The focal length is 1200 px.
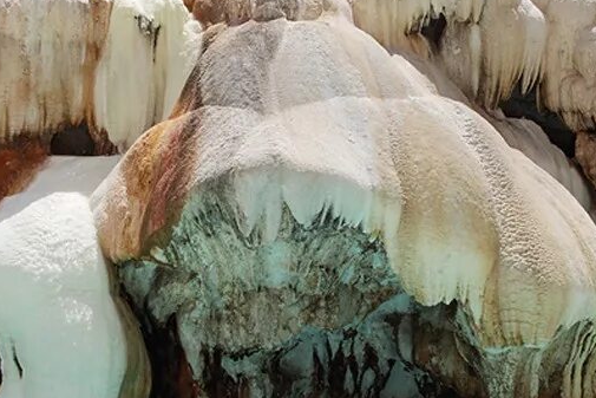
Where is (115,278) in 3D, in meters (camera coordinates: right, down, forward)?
(-1.57, 0.67, 10.34)

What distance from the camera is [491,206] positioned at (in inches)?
389

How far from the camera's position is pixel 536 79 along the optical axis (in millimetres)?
12202

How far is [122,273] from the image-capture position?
34.1 feet

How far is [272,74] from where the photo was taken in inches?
399

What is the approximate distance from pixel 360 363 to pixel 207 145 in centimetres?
310

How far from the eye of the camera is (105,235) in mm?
10206

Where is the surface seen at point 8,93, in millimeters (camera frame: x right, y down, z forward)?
(-2754, -1002, 11402)

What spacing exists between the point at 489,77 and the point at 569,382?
10.4ft

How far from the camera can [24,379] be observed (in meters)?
10.0

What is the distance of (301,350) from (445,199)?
2.51 metres

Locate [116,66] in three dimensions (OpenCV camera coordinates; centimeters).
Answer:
(-174, -127, 1145)

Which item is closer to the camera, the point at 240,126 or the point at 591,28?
the point at 240,126

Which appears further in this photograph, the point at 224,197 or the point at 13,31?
the point at 13,31

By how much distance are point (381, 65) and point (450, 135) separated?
0.98 metres

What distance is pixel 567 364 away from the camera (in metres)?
10.5

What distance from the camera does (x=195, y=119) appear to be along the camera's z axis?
10.0 meters

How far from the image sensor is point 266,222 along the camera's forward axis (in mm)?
9251

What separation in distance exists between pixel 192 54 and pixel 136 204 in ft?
6.11

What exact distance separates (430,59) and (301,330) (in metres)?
3.03
